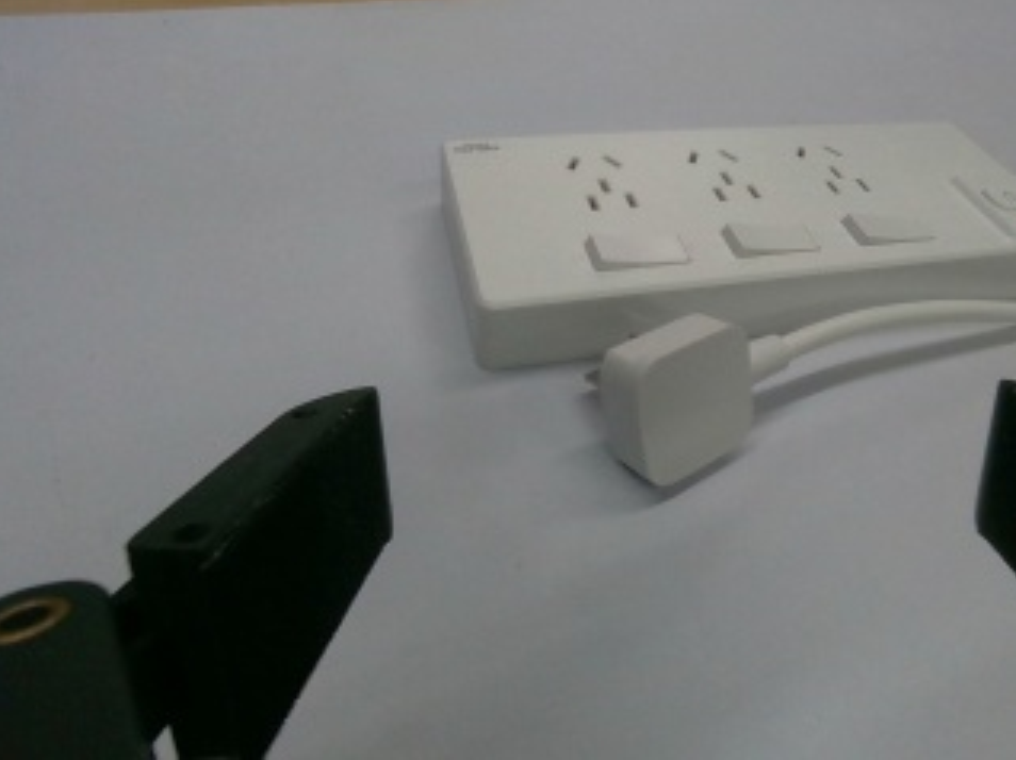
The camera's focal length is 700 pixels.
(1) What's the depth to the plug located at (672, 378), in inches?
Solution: 6.4 in
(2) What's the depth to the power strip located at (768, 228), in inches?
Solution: 8.6 in
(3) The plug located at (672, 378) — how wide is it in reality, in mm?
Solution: 39 mm
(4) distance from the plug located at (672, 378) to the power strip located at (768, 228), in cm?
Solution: 8.1 cm
